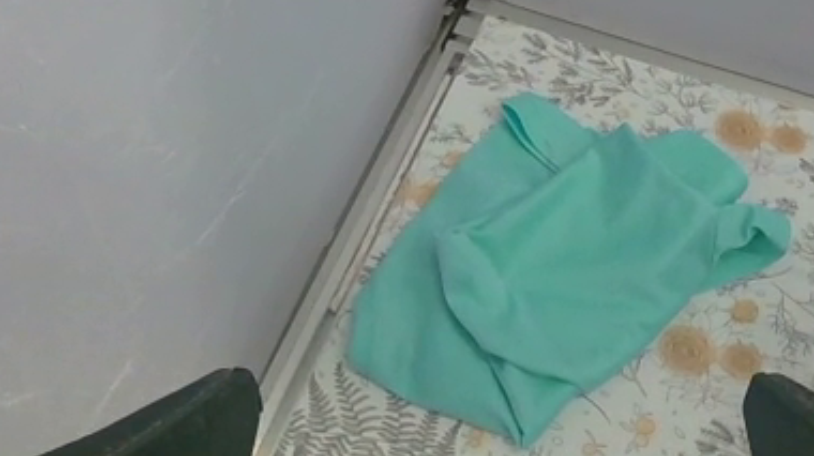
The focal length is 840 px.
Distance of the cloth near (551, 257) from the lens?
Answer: Roughly 24.1 inches.
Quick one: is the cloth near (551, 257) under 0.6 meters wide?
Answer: yes
